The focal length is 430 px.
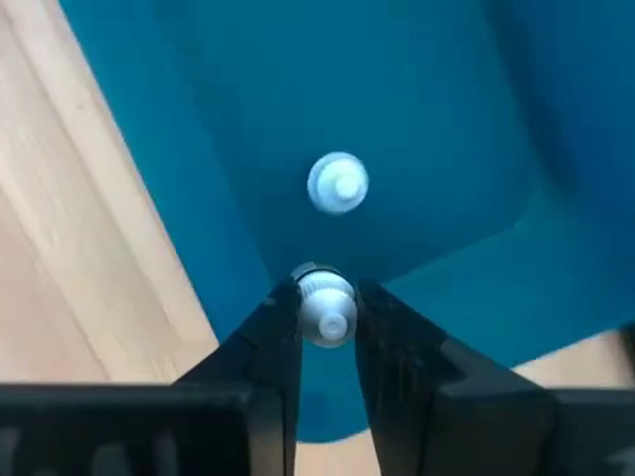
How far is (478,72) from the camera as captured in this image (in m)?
0.156

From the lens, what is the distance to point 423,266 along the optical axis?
16.7 cm

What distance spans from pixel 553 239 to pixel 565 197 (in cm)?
1.5

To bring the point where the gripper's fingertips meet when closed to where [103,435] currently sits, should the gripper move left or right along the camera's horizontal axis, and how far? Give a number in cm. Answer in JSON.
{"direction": "left", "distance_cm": 1.9}

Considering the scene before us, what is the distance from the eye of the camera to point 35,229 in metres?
0.150

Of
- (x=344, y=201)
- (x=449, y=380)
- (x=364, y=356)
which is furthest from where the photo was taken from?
(x=344, y=201)

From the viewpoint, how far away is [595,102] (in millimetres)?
133

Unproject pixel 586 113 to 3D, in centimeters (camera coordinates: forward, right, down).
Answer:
(13.7, 8.2, -3.8)

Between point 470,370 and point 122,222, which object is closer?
point 470,370

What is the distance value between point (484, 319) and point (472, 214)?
47mm

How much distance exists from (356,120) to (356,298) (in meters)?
0.082

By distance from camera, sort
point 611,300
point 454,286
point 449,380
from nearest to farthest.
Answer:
point 449,380
point 611,300
point 454,286

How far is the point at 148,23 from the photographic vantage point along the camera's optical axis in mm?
143

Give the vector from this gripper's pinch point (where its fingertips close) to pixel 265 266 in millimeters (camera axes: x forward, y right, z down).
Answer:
(51, -21, -8)

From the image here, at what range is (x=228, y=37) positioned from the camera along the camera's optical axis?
5.80 inches

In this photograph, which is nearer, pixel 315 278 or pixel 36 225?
pixel 315 278

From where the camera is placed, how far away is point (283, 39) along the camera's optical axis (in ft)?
0.490

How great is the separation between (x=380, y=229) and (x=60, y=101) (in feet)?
0.411

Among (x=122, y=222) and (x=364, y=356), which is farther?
(x=122, y=222)

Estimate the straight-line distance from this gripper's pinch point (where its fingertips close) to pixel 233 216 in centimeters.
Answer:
6.3

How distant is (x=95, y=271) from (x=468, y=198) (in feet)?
0.469

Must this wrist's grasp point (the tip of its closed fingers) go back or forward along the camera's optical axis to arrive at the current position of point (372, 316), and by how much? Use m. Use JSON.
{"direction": "back", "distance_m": 0.025}

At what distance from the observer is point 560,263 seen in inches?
5.69

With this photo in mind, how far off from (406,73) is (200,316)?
118mm

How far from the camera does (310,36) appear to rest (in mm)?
150

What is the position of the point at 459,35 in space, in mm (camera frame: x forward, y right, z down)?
(154, 49, -71)

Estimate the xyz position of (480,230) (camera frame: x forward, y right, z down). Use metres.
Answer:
(0.167, 0.061, -0.003)
